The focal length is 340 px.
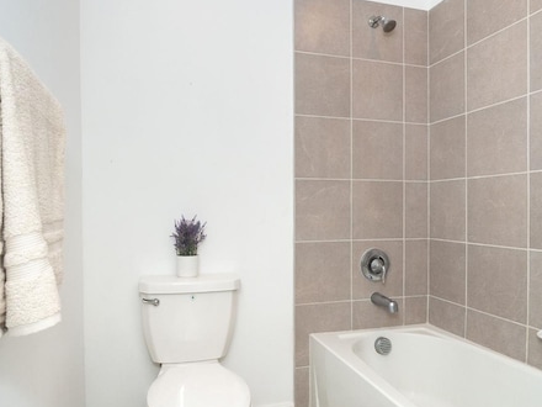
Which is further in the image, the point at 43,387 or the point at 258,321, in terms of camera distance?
the point at 258,321

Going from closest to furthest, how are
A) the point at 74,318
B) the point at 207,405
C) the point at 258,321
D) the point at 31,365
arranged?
the point at 31,365 < the point at 207,405 < the point at 74,318 < the point at 258,321

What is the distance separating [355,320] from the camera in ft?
5.78

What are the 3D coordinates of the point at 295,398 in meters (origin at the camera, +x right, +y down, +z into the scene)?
(0.12, 0.98, 1.69)

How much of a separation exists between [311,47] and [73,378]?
1.79 metres

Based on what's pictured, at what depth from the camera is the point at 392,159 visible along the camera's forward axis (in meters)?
1.83

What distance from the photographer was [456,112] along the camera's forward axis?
1.72m

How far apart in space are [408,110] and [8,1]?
5.63 ft

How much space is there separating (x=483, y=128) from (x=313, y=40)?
0.89 metres

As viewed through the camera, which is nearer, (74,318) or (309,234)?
(74,318)

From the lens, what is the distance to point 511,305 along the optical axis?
4.71 ft

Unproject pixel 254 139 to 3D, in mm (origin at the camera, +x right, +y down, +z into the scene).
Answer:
(-83, -304, 1653)

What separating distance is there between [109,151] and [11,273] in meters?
1.08

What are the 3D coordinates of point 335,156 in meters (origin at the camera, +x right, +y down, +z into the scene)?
(0.32, -0.24, 1.74)

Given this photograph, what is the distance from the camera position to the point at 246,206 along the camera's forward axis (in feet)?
5.37

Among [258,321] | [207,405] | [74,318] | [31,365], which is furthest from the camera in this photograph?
[258,321]

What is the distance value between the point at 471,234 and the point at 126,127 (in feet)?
5.42

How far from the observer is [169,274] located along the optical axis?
1.54m

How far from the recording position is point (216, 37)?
161 centimetres

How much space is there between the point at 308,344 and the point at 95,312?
3.36ft

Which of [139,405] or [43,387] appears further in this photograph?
[139,405]

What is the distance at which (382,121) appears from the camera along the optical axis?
182 centimetres

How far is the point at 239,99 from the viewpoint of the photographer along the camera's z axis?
164 centimetres
